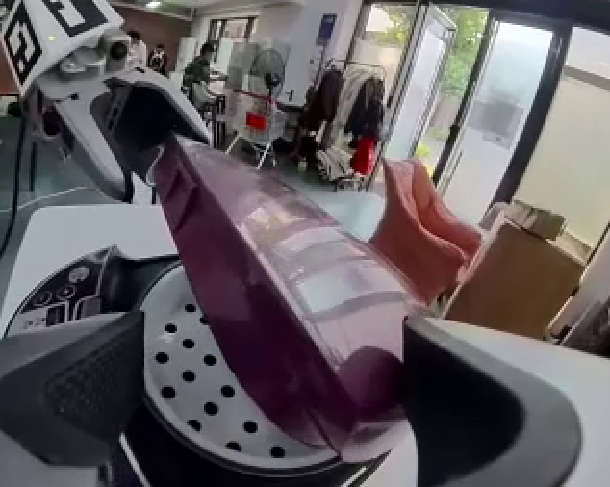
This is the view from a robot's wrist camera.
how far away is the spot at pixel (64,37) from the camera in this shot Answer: 13.8 cm, roughly.
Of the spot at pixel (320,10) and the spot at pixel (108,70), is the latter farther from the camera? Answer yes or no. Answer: no
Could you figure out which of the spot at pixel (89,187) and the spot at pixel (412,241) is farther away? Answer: the spot at pixel (89,187)
